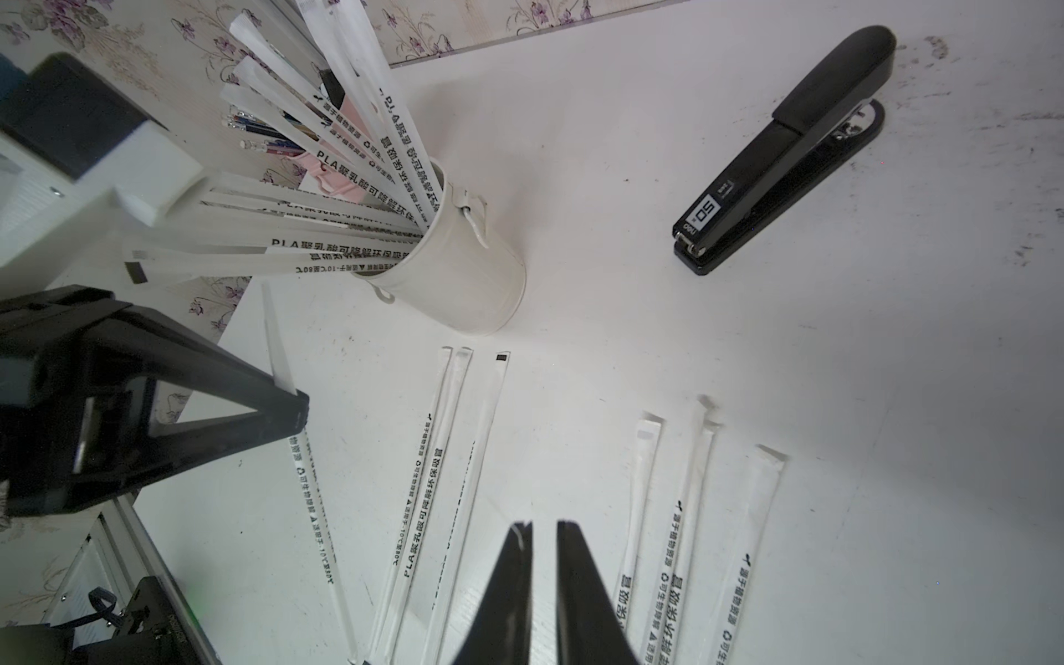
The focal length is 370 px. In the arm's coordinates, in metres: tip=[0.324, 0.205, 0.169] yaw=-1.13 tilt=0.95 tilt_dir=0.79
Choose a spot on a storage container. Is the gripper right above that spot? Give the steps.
Storage container: pixel (461, 282)
Going straight down, the gripper lands at: (653, 521)
Offset right in the picture: about -0.108 m
Offset up in the picture: about 0.147 m
Picture right, in the arm's axes = (cos(yaw), sin(yaw)) = (cos(-1.13), sin(-1.13)) = (0.427, -0.904)
Picture up, in the arm's axes = (-sin(yaw), cos(yaw)) = (0.904, 0.427)
Move = offset right * picture right + offset up * picture up = -0.108 * (0.427, -0.904) + 0.147 * (0.904, 0.427) = (0.087, 0.160) m
Goal = tip + move = (0.324, 0.205) + (0.087, 0.160) = (0.411, 0.365) m
Length of the move = sqrt(0.087^2 + 0.160^2) = 0.182 m
Lined up (within 0.02 m)? 0.182 >= 0.02, so no
